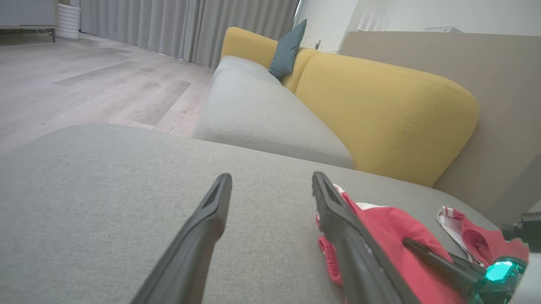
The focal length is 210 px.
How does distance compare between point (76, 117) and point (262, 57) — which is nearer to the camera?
point (76, 117)

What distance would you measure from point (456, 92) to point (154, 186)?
2.762 ft

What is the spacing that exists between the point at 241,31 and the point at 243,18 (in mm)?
839

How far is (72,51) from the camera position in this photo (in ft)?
6.365

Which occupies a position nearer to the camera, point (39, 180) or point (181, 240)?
point (181, 240)

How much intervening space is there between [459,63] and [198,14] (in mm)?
3398

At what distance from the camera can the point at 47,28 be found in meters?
1.915

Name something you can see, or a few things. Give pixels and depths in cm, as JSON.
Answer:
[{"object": "yellow backrest", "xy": [380, 105], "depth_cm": 74.1}, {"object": "garment", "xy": [389, 228], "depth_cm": 27.2}]

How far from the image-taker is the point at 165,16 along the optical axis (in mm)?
2956

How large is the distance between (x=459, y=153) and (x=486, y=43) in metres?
0.423

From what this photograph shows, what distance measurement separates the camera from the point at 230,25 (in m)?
3.155

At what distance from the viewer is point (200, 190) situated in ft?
0.950

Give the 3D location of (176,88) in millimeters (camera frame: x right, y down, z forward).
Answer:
(-882, -685, 1912)

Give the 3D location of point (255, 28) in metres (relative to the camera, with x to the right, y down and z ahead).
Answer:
(-0.239, -2.111, 3.228)

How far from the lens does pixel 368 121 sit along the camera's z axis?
30.69 inches

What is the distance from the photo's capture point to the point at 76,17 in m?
2.265

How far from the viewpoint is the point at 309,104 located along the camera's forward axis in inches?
52.25
